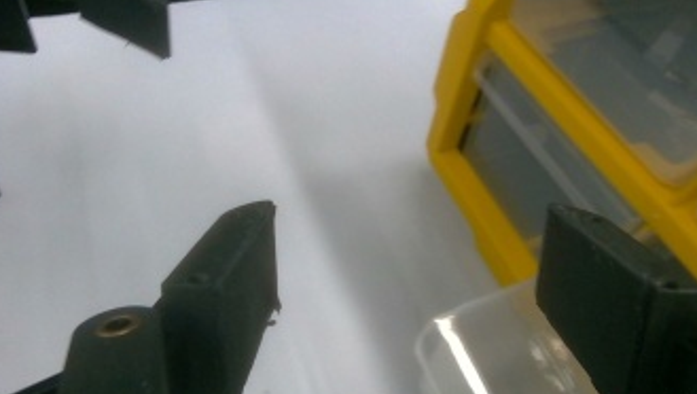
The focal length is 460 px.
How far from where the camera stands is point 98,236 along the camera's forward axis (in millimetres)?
275

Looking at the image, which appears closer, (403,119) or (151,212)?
(151,212)

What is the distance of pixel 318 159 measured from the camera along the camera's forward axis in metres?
0.321

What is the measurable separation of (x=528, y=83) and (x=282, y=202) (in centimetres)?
16.2

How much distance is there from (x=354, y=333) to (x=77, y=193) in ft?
0.629

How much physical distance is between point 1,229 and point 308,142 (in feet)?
0.626

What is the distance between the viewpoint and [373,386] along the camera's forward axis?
0.771 ft

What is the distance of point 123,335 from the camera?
0.207ft

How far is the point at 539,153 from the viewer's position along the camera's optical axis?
0.696 ft

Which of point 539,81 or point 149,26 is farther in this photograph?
point 539,81

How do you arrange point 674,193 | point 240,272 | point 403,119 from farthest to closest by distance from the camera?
1. point 403,119
2. point 674,193
3. point 240,272

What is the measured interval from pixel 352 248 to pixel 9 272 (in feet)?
0.625

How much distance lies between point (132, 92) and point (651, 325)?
0.358 meters

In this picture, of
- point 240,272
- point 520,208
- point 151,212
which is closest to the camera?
point 240,272

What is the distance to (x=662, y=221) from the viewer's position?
0.548 feet

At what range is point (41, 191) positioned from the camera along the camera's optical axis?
28.9cm

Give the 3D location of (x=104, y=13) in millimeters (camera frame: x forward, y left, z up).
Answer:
(172, 89, 67)

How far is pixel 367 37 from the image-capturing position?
0.405 meters

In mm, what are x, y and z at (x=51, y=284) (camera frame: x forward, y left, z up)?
(255, 161, -48)

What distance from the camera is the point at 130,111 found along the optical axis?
33.4cm

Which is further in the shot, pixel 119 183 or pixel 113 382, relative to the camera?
pixel 119 183

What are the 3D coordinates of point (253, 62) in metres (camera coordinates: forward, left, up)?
(0.375, 0.076, 0.108)

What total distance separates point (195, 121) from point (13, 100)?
0.417ft
